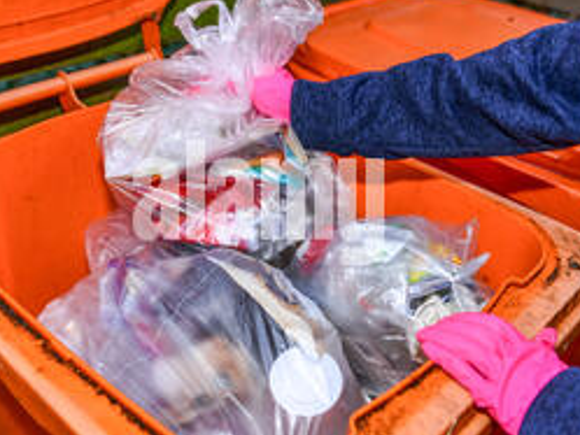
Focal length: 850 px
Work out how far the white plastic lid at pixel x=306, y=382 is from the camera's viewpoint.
867 mm.
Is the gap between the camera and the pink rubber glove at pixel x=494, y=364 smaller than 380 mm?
No
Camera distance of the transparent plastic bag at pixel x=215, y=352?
It's roughly 894 mm from the lens.
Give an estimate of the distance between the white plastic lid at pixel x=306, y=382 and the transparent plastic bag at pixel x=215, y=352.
Around 101 mm, point to point.
